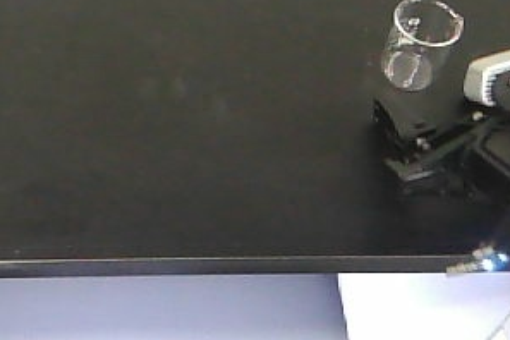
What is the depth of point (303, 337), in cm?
132.0
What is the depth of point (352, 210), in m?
0.58
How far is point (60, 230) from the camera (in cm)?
57.4
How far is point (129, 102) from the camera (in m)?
0.65
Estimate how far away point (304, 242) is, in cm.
57.2
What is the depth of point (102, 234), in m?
0.57
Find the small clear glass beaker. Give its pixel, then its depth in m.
(421, 26), 0.648 m
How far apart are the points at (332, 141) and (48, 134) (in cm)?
20.8
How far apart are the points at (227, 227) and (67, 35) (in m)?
0.22
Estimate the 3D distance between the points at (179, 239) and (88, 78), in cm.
15.4
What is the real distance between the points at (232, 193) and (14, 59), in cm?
20.7
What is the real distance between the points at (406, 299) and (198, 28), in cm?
52.3
